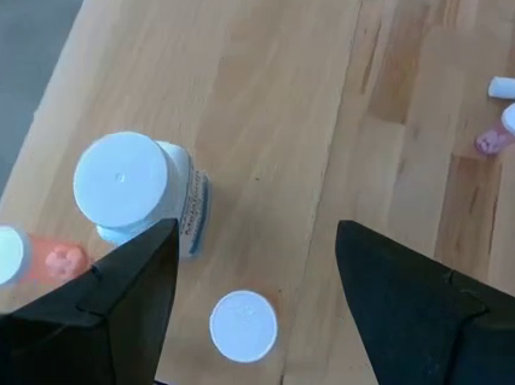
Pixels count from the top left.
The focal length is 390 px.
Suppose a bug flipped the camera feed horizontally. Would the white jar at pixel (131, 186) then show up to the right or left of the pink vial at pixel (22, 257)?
left
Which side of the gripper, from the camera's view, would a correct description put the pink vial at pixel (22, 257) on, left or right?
left
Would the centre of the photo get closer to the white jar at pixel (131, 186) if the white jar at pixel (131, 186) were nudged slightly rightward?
yes
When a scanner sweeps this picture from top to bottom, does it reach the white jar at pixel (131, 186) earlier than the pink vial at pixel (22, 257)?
yes
